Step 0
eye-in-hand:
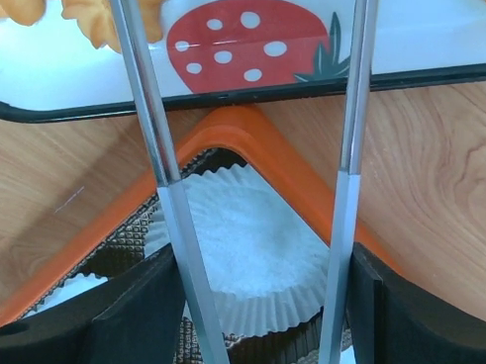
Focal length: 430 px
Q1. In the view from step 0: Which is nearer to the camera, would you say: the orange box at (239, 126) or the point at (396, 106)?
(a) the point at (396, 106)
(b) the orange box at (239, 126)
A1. (b) the orange box at (239, 126)

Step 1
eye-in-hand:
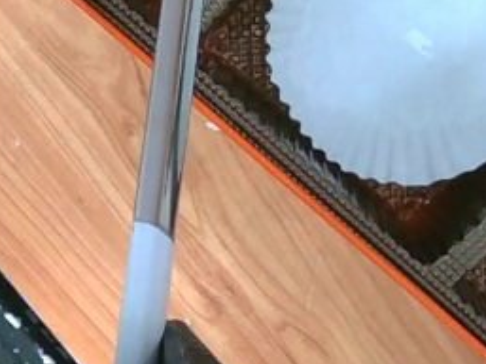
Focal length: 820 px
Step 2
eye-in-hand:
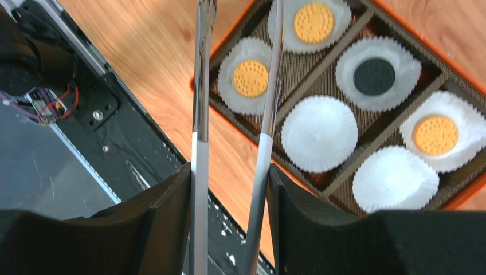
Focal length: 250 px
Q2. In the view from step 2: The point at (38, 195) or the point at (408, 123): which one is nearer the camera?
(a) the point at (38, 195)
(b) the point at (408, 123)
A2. (b) the point at (408, 123)

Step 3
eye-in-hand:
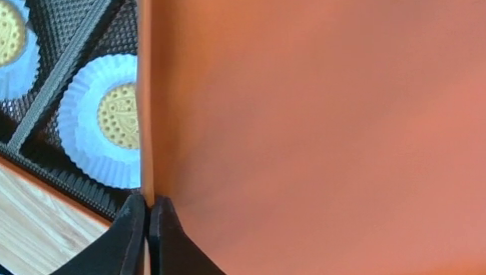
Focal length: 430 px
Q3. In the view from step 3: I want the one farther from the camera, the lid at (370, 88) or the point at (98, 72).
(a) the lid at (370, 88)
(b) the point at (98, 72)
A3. (b) the point at (98, 72)

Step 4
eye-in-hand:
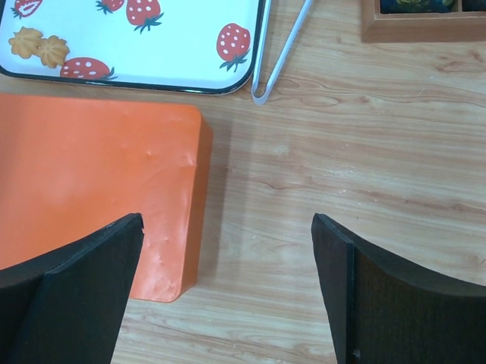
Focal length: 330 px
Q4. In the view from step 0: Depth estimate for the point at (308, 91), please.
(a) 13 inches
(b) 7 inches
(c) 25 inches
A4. (b) 7 inches

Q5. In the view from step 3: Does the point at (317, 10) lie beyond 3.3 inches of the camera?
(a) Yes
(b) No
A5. (a) Yes

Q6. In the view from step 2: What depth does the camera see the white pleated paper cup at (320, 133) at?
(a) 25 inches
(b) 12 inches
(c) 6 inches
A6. (b) 12 inches

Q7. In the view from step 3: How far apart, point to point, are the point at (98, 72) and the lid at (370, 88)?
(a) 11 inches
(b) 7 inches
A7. (b) 7 inches

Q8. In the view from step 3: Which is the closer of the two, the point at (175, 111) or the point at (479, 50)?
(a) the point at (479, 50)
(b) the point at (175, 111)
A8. (b) the point at (175, 111)

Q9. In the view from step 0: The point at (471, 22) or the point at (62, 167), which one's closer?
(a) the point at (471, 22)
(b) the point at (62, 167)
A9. (a) the point at (471, 22)

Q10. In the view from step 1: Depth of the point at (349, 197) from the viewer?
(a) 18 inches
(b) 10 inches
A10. (b) 10 inches

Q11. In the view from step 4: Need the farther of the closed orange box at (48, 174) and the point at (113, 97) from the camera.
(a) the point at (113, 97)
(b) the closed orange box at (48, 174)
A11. (a) the point at (113, 97)

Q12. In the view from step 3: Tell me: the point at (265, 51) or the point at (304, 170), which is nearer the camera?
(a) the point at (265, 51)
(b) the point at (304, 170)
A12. (a) the point at (265, 51)

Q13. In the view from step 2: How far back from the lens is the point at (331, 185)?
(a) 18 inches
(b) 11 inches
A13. (b) 11 inches

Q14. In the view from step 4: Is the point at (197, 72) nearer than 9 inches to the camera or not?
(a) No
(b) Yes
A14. (a) No

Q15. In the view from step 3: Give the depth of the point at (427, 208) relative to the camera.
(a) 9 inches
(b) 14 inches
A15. (a) 9 inches

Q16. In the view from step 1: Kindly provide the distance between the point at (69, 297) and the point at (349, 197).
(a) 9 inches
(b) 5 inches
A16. (b) 5 inches

